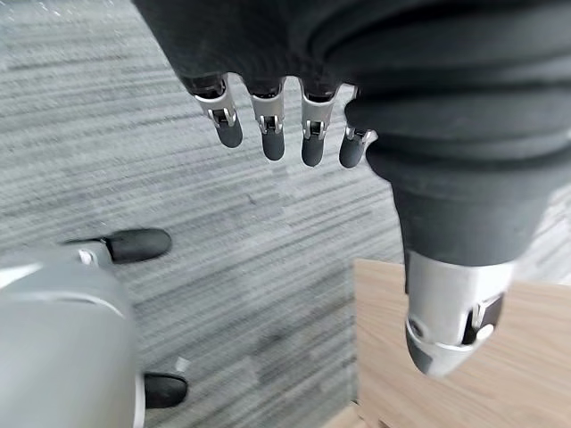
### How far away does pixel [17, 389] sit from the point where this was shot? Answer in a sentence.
I'd estimate 165 mm.

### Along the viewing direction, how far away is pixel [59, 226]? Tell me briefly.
Somewhere near 494 mm.

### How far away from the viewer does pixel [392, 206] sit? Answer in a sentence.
I'd say 830 mm.

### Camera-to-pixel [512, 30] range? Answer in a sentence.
I'd say 38 mm.

